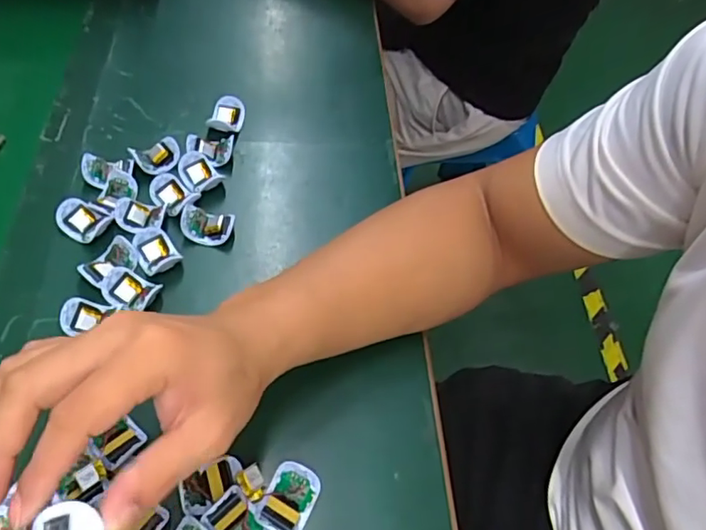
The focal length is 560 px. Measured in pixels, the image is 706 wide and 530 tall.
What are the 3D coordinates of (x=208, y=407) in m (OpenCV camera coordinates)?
(-0.069, 0.068, 0.264)

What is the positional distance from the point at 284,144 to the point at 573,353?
107.0 centimetres

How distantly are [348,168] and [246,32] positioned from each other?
0.232 meters

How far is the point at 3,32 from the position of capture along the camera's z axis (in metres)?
0.695

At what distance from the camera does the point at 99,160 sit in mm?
483

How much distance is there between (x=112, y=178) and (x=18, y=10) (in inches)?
14.94

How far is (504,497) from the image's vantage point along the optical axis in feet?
1.684

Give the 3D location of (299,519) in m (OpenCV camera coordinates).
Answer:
(-0.033, 0.156, 0.340)

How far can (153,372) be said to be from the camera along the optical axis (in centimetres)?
24.7

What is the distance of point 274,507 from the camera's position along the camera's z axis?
34.2 centimetres

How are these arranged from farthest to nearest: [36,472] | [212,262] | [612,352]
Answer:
1. [612,352]
2. [212,262]
3. [36,472]

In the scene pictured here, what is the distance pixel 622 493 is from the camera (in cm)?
37.9

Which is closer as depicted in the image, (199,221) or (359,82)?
(199,221)

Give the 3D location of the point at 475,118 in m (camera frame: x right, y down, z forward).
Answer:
(0.184, -0.223, 0.868)

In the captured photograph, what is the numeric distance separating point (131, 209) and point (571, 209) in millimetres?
332

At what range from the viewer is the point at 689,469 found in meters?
0.314

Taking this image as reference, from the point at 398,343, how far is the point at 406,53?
1.897 ft

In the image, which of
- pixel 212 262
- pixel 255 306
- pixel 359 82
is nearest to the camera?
pixel 255 306

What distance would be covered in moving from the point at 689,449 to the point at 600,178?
0.513 ft

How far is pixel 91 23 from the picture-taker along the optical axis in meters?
0.596

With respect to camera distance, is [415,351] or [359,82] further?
[359,82]

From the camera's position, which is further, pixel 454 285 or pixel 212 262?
pixel 212 262

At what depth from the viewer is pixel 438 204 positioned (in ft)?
1.390
